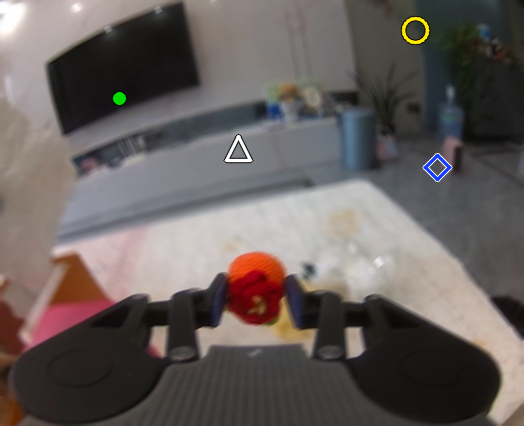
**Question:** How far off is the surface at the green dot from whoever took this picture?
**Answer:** 1.44 m from the camera.

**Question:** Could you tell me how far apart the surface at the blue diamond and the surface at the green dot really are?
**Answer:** Just about 2.32 m.

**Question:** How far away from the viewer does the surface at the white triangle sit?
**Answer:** 1.64 m from the camera.

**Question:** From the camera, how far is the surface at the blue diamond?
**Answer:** About 1.46 m.

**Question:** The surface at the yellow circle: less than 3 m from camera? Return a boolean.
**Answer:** True

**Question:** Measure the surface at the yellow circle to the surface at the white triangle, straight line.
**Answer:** Roughly 1.91 m.

